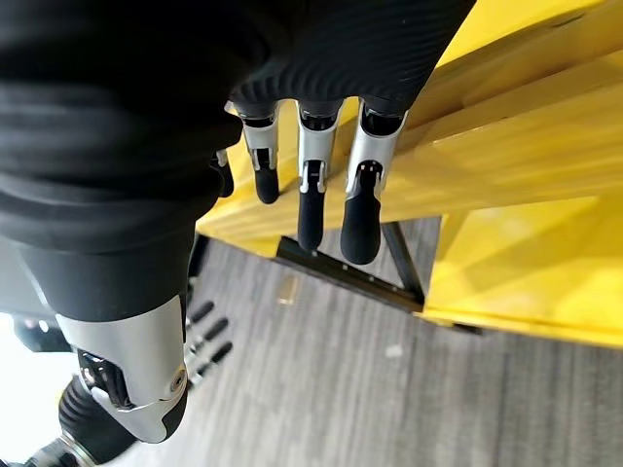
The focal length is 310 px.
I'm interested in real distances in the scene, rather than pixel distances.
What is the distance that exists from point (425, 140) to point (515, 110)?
28 millimetres

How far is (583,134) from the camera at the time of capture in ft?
0.282

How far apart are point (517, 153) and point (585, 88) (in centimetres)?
2.7

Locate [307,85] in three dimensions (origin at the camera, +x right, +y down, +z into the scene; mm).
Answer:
(3, -42, 78)

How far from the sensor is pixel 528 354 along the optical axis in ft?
1.671

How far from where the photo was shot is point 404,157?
11.9cm

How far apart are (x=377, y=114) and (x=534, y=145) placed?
5.0 cm

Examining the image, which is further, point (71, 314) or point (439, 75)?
point (439, 75)

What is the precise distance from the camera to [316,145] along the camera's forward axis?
0.127 metres

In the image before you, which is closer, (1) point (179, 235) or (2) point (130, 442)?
(1) point (179, 235)

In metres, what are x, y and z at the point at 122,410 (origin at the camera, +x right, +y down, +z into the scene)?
(-0.049, 0.046, 0.087)

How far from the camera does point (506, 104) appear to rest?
0.292ft

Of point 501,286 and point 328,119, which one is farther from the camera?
point 501,286

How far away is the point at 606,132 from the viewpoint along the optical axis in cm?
8.3

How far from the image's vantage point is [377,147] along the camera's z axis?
0.107 m

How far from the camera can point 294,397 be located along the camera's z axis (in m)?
0.891

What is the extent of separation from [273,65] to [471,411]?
2.170 ft
